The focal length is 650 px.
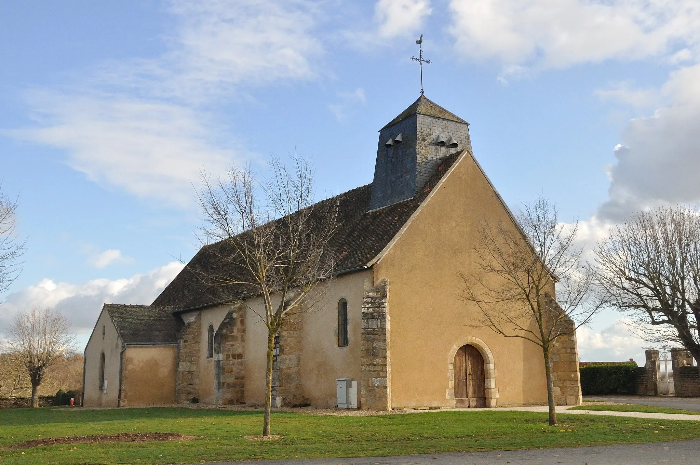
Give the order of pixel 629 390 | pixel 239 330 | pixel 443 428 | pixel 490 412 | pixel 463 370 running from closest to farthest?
1. pixel 443 428
2. pixel 490 412
3. pixel 463 370
4. pixel 239 330
5. pixel 629 390

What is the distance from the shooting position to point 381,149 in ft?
84.7

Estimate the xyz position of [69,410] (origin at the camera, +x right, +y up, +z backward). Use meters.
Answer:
(-12.26, -7.77, -28.47)

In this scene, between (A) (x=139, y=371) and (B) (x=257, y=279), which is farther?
(A) (x=139, y=371)

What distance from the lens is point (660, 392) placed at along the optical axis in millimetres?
30766

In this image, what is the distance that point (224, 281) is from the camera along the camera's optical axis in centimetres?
2667

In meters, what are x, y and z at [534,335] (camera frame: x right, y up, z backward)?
(6.09, -3.41, -21.52)

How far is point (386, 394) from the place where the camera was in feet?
63.3

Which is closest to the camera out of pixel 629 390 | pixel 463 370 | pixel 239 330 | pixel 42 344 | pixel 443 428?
pixel 443 428

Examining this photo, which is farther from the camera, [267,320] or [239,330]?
[239,330]

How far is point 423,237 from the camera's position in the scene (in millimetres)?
21688

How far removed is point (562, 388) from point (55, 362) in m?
34.1

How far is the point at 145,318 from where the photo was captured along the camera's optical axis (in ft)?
105

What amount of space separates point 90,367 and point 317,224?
1677 cm

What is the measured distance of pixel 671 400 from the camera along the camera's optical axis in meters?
26.0

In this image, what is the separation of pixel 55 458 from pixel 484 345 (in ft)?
47.8

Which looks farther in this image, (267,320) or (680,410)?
(680,410)

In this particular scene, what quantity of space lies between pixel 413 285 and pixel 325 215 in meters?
5.87

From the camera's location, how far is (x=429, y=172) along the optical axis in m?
23.8

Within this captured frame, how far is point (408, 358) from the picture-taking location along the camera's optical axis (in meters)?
20.5

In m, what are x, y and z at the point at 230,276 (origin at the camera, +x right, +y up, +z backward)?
(-5.21, -1.90, -28.39)

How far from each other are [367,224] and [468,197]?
12.3 feet

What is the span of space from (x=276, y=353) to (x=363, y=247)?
199 inches
